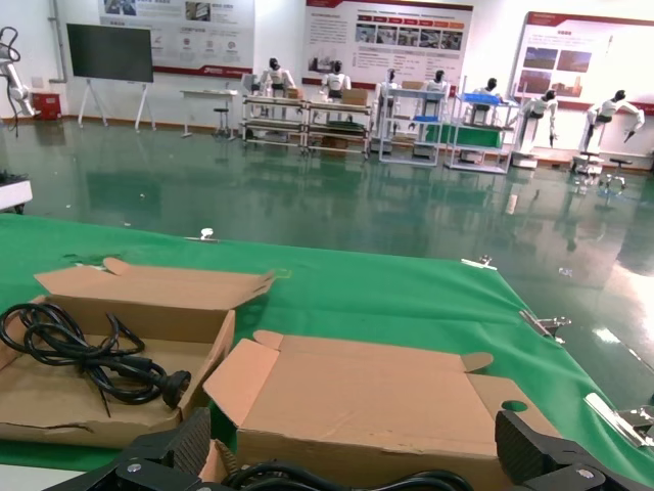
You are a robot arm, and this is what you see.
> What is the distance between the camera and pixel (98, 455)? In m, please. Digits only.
0.35
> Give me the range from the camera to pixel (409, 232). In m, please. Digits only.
3.59
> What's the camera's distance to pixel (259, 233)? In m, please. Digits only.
3.27
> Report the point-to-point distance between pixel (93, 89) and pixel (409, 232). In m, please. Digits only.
5.73
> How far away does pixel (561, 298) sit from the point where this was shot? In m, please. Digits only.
2.71
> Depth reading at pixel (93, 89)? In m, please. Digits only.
6.29
